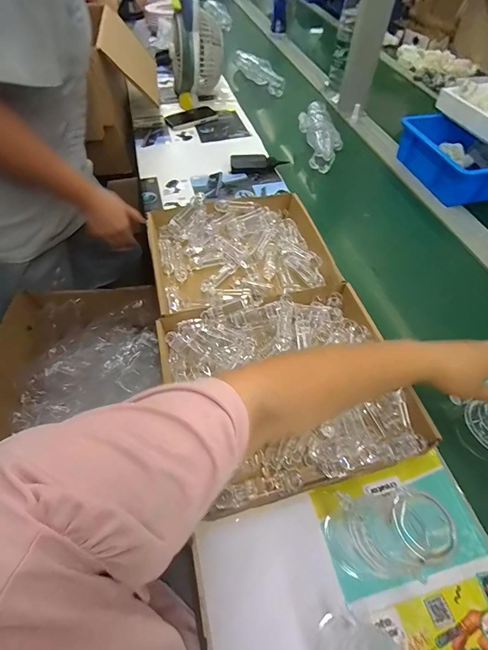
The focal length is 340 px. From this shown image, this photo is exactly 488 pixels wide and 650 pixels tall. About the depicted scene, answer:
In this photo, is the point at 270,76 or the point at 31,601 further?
the point at 270,76

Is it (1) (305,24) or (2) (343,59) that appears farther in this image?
(1) (305,24)

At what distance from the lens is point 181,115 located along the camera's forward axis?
1.063 meters

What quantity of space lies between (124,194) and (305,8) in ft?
5.337

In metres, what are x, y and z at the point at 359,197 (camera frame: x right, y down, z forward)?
(0.334, -0.368, 0.986)

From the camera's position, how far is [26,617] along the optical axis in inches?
6.59

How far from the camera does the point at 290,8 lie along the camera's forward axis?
6.144 feet

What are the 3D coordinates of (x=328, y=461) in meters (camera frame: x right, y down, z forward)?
(0.103, 0.166, 0.415)

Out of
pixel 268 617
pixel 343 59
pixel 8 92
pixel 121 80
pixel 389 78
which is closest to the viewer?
pixel 268 617

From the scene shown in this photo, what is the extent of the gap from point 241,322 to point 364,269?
661 millimetres

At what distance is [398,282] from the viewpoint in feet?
3.232

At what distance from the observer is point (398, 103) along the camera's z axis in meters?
1.398

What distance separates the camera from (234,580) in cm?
40.8

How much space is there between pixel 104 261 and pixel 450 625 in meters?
0.985

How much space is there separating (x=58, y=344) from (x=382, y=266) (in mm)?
890

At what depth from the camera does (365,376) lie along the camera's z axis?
0.333 m

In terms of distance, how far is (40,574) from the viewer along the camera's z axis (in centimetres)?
17.2

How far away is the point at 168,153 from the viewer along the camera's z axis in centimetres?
93.6

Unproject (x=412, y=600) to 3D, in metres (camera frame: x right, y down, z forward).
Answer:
(0.179, 0.293, 0.363)

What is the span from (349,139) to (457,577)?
37.77 inches

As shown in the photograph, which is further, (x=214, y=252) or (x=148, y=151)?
(x=148, y=151)

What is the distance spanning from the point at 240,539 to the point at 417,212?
0.870 meters

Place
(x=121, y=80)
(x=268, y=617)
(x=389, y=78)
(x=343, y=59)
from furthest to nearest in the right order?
(x=389, y=78) → (x=343, y=59) → (x=121, y=80) → (x=268, y=617)
